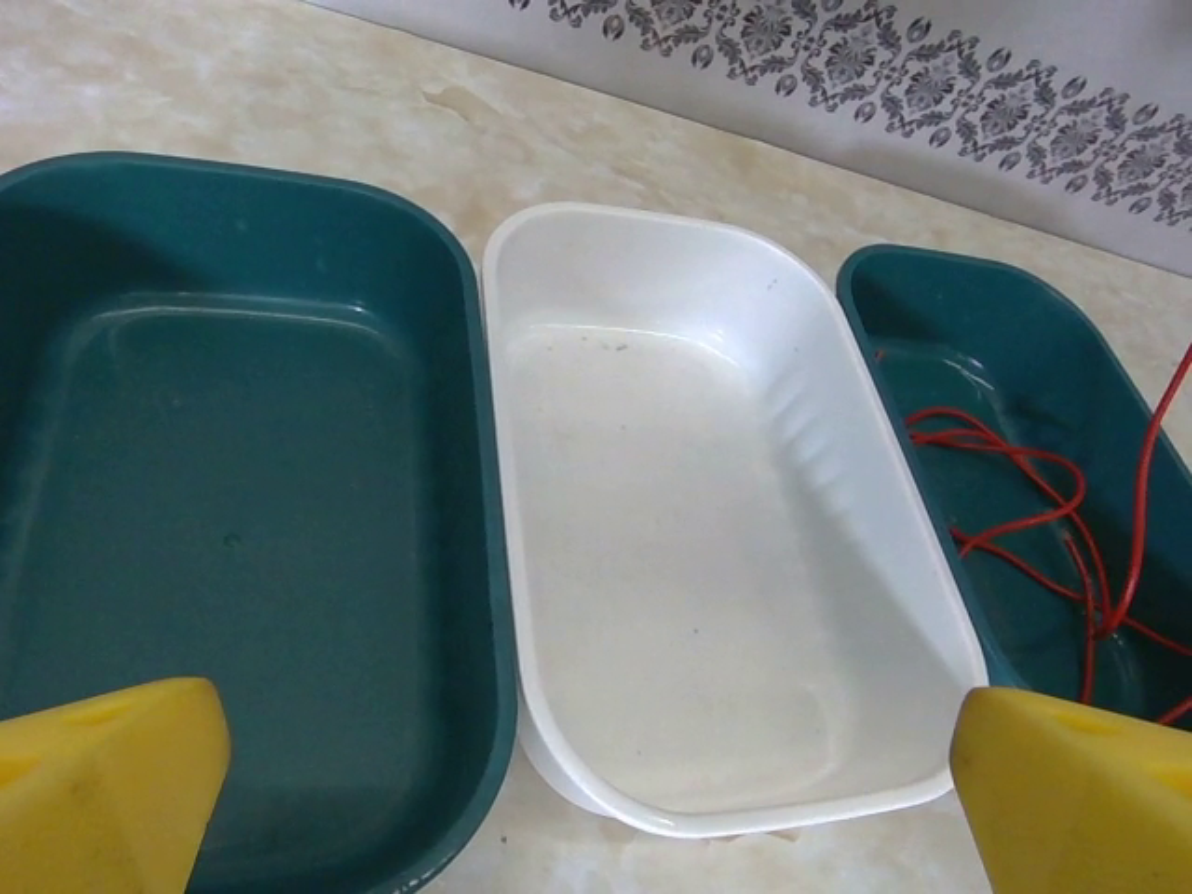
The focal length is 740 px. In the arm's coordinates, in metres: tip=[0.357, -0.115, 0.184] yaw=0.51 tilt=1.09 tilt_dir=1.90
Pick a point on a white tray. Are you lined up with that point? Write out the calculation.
White tray: at (751, 656)
Where the gripper would land if it went straight down: (445, 829)
Error right in the picture ≈ 0.125 m
Error up in the picture ≈ 0.077 m
Picture right, in the arm's axes = (cos(yaw), sin(yaw)) = (cos(0.51), sin(0.51)) = (0.873, 0.488)
Picture up, in the arm's axes = (-sin(yaw), cos(yaw)) = (-0.488, 0.873)
Move = error right × picture right + error up × picture up = 0.125 × (0.873, 0.488) + 0.077 × (-0.488, 0.873) = (0.072, 0.128) m
Target = tip + move = (0.357, -0.115) + (0.072, 0.128) = (0.429, 0.013) m
Length of the move = √(0.072² + 0.128²) = 0.147 m
Lined up (within 0.02 m)? 0.147 ≥ 0.02, so no
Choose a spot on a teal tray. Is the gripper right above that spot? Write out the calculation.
Teal tray: at (250, 501)
Where the gripper would land if it went straight down: (445, 829)
Error right in the picture ≈ -0.074 m
Error up in the picture ≈ 0.112 m
Picture right, in the arm's axes = (cos(yaw), sin(yaw)) = (cos(0.51), sin(0.51)) = (0.873, 0.488)
Picture up, in the arm's axes = (-sin(yaw), cos(yaw)) = (-0.488, 0.873)
Move = error right × picture right + error up × picture up = -0.074 × (0.873, 0.488) + 0.112 × (-0.488, 0.873) = (-0.119, 0.062) m
Target = tip + move = (0.357, -0.115) + (-0.119, 0.062) = (0.238, -0.053) m
Length of the move = √((-0.119)² + 0.062²) = 0.134 m
Lined up (within 0.02 m)? 0.134 ≥ 0.02, so no
